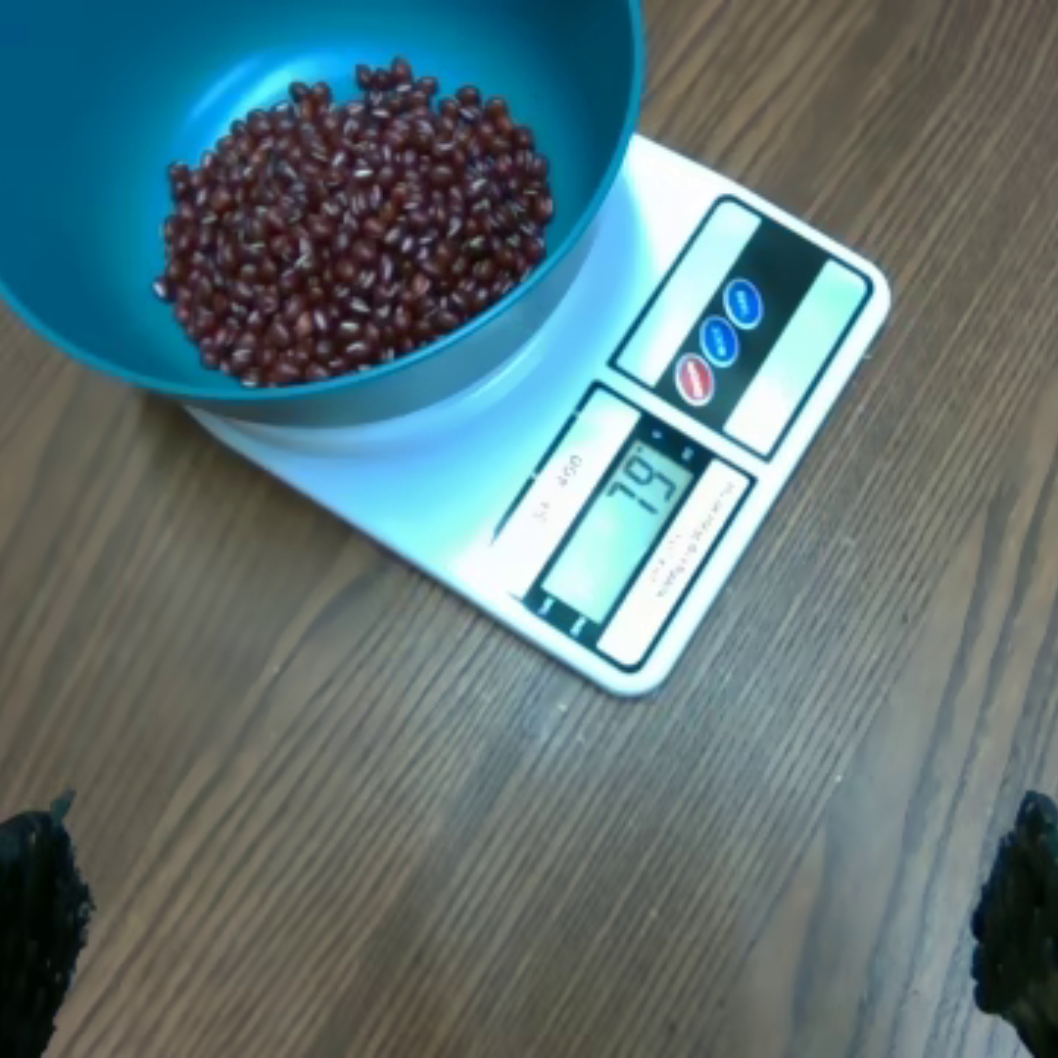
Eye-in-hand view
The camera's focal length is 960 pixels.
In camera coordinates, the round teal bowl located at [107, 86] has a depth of 10.5 in.
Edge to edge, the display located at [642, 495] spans 0.8 in.
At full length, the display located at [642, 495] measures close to 2.0 in.
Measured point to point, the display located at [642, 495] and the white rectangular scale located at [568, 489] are 0.8 in apart.
